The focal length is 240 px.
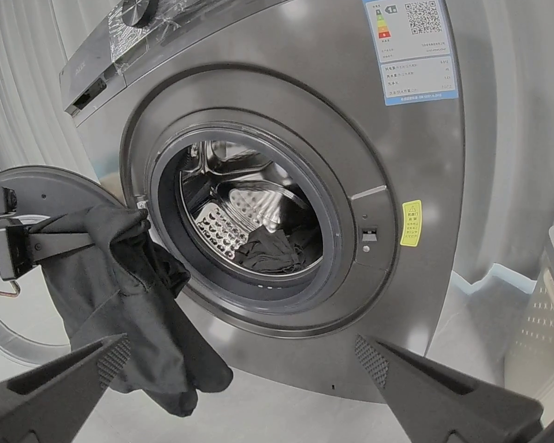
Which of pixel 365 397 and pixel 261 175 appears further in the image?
pixel 261 175

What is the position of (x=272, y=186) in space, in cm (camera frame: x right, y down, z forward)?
(-1.2, -9.0, 61.9)

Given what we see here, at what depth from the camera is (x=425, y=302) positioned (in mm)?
283

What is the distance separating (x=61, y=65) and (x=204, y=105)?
1.273m

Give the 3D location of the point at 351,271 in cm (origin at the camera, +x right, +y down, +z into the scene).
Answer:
(9.7, 6.5, 31.0)

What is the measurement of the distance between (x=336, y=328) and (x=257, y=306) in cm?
14.4

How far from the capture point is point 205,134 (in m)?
0.275

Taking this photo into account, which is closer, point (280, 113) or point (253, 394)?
point (280, 113)

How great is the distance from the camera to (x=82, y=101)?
31.2cm

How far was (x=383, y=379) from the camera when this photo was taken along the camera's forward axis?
0.274ft

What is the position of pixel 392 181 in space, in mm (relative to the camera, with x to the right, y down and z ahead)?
(115, -39, 230)

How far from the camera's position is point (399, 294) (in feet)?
0.959

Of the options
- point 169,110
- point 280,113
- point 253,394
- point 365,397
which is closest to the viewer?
point 280,113

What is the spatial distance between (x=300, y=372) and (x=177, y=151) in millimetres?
505

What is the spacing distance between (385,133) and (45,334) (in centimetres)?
67.4

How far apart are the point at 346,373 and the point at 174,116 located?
0.534 metres

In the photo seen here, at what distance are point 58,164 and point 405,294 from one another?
1.871 meters

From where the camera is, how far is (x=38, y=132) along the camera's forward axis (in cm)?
109.3

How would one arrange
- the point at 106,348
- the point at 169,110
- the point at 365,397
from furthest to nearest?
1. the point at 365,397
2. the point at 169,110
3. the point at 106,348

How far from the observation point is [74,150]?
3.436 feet

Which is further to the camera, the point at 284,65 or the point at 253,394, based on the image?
the point at 253,394

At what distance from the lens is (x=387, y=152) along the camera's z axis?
8.58 inches

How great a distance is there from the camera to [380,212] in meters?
0.255
